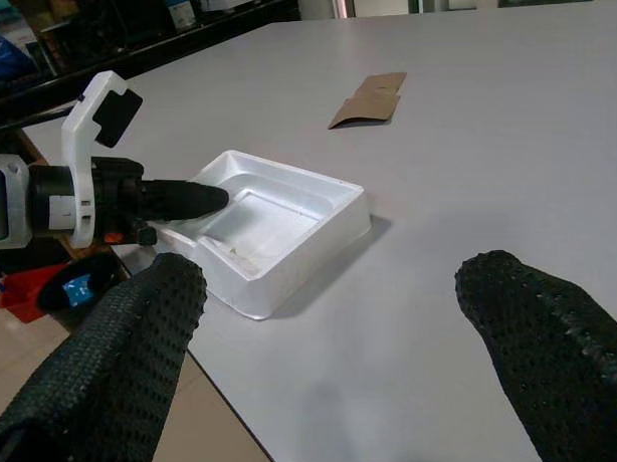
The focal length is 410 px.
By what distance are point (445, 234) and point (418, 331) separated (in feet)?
0.252

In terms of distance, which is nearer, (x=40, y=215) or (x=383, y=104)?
(x=40, y=215)

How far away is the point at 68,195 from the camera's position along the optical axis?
0.267 metres

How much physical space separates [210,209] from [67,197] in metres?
0.099

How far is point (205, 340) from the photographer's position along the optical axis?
0.232 metres

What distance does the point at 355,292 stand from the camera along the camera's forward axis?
23.3 centimetres

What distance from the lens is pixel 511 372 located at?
0.267 feet

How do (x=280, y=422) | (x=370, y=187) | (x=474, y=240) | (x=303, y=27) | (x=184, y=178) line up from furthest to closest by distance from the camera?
(x=303, y=27) → (x=184, y=178) → (x=370, y=187) → (x=474, y=240) → (x=280, y=422)

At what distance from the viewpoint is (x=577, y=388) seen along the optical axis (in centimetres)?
6.4

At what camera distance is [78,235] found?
27.4 centimetres

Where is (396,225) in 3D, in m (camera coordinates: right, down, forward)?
(0.058, -0.004, 0.273)

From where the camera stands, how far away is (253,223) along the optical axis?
0.308 meters

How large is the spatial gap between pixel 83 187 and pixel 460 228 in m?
0.242

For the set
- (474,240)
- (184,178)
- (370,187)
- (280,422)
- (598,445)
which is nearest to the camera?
(598,445)

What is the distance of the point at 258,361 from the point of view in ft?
0.692

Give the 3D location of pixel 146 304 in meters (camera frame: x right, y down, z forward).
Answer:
(-0.029, 0.013, 0.072)

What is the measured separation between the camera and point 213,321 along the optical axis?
24.1 centimetres

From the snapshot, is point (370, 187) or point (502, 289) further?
point (370, 187)

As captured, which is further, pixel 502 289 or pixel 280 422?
pixel 280 422

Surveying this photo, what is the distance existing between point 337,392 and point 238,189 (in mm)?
204

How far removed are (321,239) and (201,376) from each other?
0.102 metres

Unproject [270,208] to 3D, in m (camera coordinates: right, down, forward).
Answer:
(-0.029, -0.017, 0.308)

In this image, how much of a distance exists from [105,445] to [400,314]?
0.561 feet
